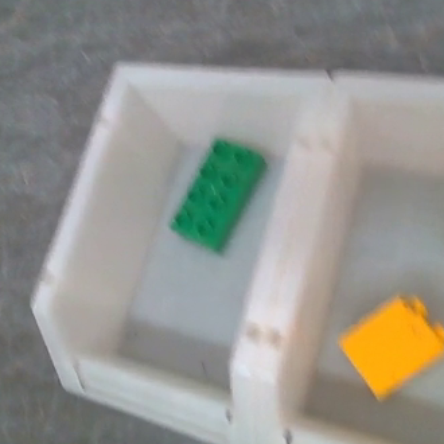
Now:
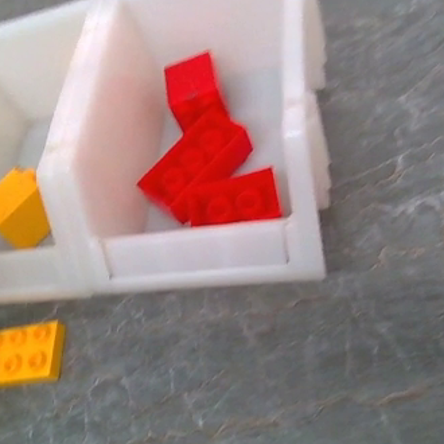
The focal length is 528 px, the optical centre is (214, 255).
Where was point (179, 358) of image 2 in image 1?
out of view
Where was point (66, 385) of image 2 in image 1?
out of view
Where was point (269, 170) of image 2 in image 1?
out of view
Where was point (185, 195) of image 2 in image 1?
out of view
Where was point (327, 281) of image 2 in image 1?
out of view
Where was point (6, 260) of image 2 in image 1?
out of view
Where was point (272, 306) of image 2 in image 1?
out of view
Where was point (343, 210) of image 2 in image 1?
out of view
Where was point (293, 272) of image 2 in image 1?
out of view
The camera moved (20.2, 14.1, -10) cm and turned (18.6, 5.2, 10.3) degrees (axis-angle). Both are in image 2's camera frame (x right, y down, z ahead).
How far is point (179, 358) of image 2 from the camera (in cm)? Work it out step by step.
Same point in image 1: out of view, so can't triangulate
Estimated depth: about 26.8 cm
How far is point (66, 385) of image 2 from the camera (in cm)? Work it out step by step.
Same point in image 1: out of view, so can't triangulate
Estimated depth: about 28.3 cm
